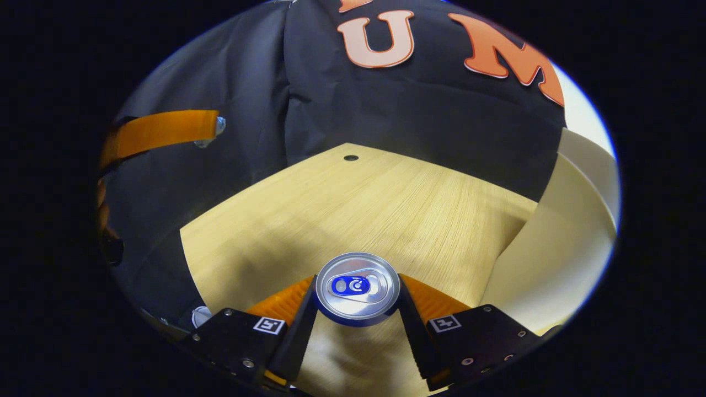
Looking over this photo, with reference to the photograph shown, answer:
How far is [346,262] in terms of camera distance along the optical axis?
12.6 cm

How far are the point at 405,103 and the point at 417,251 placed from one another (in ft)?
1.595

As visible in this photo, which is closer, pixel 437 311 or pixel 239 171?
pixel 437 311

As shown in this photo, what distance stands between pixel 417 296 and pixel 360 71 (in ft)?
2.259

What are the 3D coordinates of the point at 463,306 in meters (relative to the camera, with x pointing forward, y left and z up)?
(0.076, -0.068, -0.074)

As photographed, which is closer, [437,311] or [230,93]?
[437,311]

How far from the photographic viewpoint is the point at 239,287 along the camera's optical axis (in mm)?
191

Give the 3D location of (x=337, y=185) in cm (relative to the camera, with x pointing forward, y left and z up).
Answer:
(40.5, 3.8, 4.6)

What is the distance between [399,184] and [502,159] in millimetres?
328

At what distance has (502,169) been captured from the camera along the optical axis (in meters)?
0.367

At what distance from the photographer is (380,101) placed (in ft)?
1.647

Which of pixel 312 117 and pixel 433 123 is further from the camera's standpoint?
pixel 312 117

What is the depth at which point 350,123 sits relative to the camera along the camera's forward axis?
658 mm

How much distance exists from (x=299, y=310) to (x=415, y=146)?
1.947ft

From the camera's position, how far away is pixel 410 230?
11.03 inches

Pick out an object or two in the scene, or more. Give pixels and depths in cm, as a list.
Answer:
- desktop (386, 204): 34.1 cm
- pop can (357, 286): 11.1 cm

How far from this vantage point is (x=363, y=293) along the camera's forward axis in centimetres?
10.8

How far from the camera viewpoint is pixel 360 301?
0.105 m
